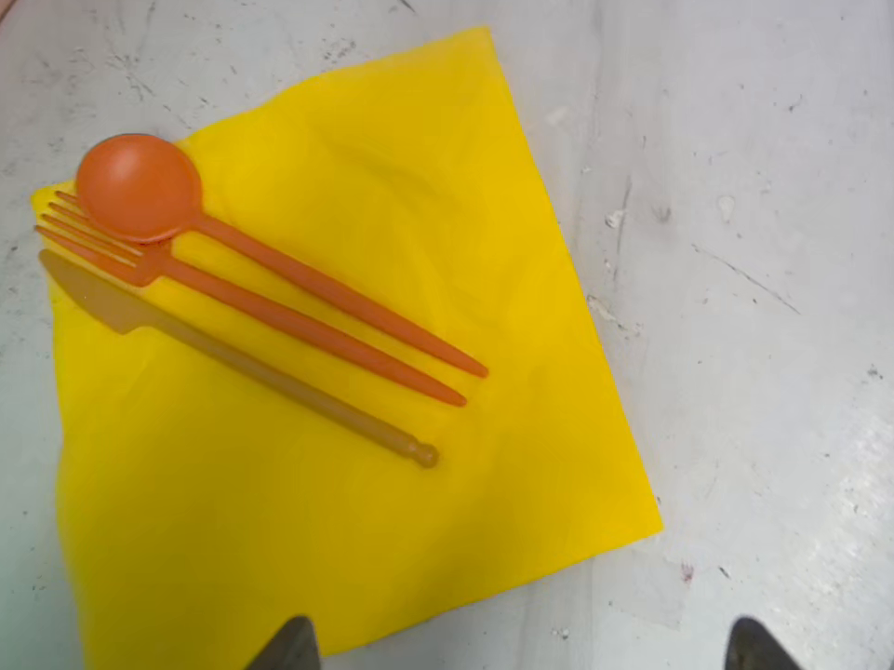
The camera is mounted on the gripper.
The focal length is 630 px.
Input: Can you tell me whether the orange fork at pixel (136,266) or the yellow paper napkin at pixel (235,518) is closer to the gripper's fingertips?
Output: the yellow paper napkin
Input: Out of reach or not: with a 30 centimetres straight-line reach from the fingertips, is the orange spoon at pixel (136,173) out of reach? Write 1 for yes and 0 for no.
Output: 0
